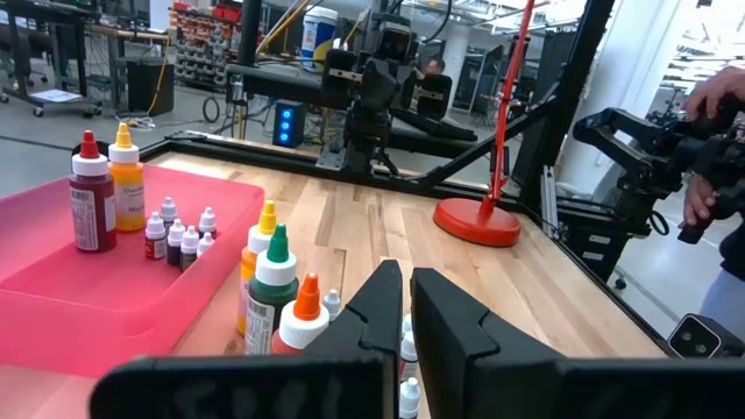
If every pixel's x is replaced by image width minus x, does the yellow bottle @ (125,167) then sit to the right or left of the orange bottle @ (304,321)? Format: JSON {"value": "right"}
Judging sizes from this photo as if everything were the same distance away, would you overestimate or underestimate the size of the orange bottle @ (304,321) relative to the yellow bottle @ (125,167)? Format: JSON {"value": "overestimate"}
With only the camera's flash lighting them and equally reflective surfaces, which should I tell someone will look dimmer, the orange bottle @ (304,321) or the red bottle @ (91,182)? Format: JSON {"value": "the red bottle"}
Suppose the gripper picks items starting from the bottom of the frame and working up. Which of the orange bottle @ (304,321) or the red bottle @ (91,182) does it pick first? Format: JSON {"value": "the orange bottle"}
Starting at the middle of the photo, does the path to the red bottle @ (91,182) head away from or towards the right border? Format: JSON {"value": "away from"}
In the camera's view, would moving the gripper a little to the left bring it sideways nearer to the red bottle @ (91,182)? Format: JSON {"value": "yes"}
